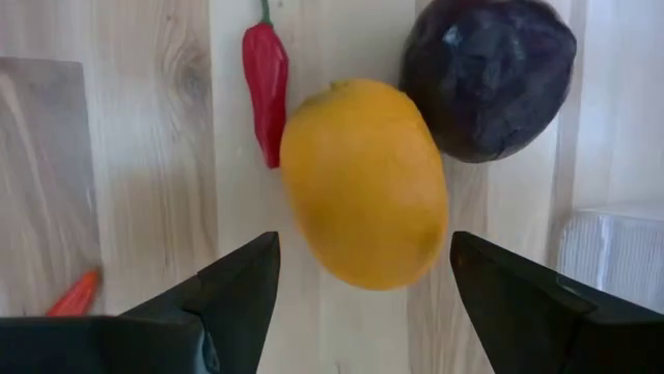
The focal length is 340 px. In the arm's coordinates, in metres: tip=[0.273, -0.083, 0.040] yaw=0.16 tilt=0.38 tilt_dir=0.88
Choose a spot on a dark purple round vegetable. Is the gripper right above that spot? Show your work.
Dark purple round vegetable: pixel (490, 55)
Where the gripper would land: (366, 249)
Gap right in the image ≈ 0.039 m
Gap up in the image ≈ 0.063 m
Image right, in the arm's axes = (cos(yaw), sin(yaw)) = (cos(0.16), sin(0.16)) = (0.987, 0.159)
Image up, in the arm's axes = (-sin(yaw), cos(yaw)) = (-0.159, 0.987)
Move = gap right * image right + gap up * image up = 0.039 * (0.987, 0.159) + 0.063 * (-0.159, 0.987) = (0.028, 0.068) m
Target = tip + move = (0.273, -0.083) + (0.028, 0.068) = (0.301, -0.015) m
Length of the move = sqrt(0.028^2 + 0.068^2) = 0.074 m
Lined up (within 0.02 m)? 0.074 >= 0.02, so no
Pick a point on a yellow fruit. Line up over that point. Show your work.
Yellow fruit: pixel (363, 164)
Where the gripper would land: (366, 249)
Gap right in the image ≈ -0.003 m
Gap up in the image ≈ 0.028 m
Image right, in the arm's axes = (cos(yaw), sin(yaw)) = (cos(0.16), sin(0.16)) = (0.987, 0.159)
Image up, in the arm's axes = (-sin(yaw), cos(yaw)) = (-0.159, 0.987)
Move = gap right * image right + gap up * image up = -0.003 * (0.987, 0.159) + 0.028 * (-0.159, 0.987) = (-0.007, 0.027) m
Target = tip + move = (0.273, -0.083) + (-0.007, 0.027) = (0.266, -0.056) m
Length of the move = sqrt((-0.007)^2 + 0.027^2) = 0.028 m
Lined up before moving (within 0.02 m)? 0.028 >= 0.02, so no
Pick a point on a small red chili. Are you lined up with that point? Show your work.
Small red chili: pixel (264, 52)
Where the gripper would land: (366, 249)
Gap right in the image ≈ -0.028 m
Gap up in the image ≈ 0.070 m
Image right, in the arm's axes = (cos(yaw), sin(yaw)) = (cos(0.16), sin(0.16)) = (0.987, 0.159)
Image up, in the arm's axes = (-sin(yaw), cos(yaw)) = (-0.159, 0.987)
Move = gap right * image right + gap up * image up = -0.028 * (0.987, 0.159) + 0.070 * (-0.159, 0.987) = (-0.039, 0.065) m
Target = tip + move = (0.273, -0.083) + (-0.039, 0.065) = (0.234, -0.018) m
Length of the move = sqrt((-0.039)^2 + 0.065^2) = 0.076 m
Lined up (within 0.02 m)? 0.076 >= 0.02, so no
